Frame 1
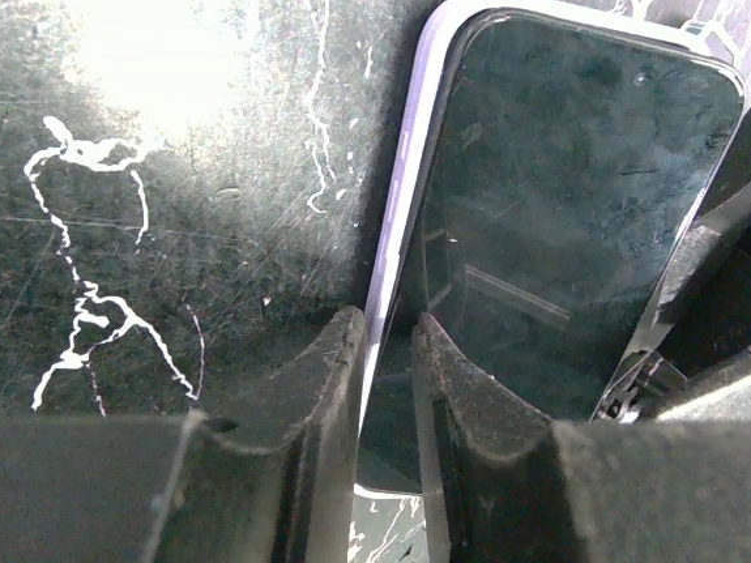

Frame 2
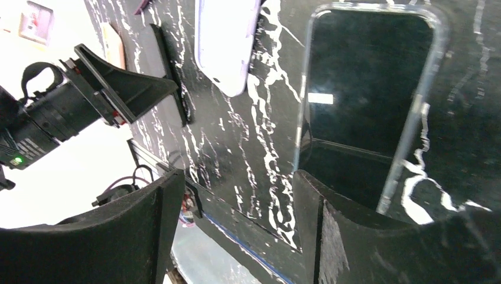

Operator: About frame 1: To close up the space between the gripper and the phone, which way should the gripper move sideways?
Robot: right
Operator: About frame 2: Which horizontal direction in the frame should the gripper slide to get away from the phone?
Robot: left
